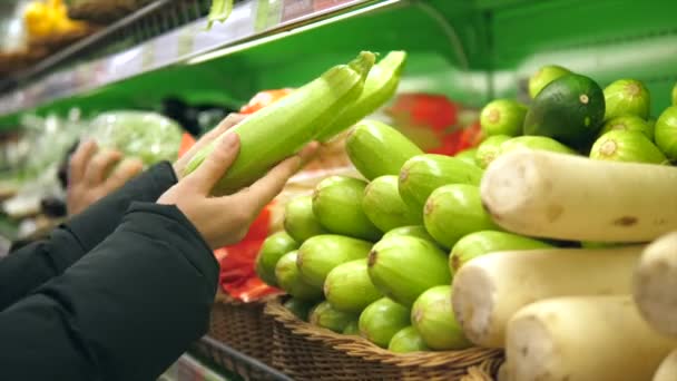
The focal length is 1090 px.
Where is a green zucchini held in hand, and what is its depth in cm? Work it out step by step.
Position in the image: (288, 123)
Edge pixels: (213, 189), (373, 60)
Apparent size = √((373 − 213)² + (189 − 60)²) = 206 px
Actual size ≈ 20.8 cm
Distance from the camera = focal length × actual size / apparent size = 1090 × 20.8 / 206 = 110.1 cm
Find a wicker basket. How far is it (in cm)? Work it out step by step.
Position in the image: (242, 326)
Edge pixels: (214, 303), (271, 351)
Apparent size = √((271 − 214)² + (351 − 303)²) = 75 px
Actual size ≈ 8.7 cm
Distance from the camera = focal length × actual size / apparent size = 1090 × 8.7 / 75 = 126.4 cm
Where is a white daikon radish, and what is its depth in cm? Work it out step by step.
Position in the image: (532, 283)
Edge pixels: (454, 305), (639, 254)
Apparent size = √((639 − 454)² + (305 − 254)²) = 192 px
Actual size ≈ 15.0 cm
Distance from the camera = focal length × actual size / apparent size = 1090 × 15.0 / 192 = 85.2 cm
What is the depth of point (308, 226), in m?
1.163
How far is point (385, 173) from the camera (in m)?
1.106
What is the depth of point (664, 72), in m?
1.350
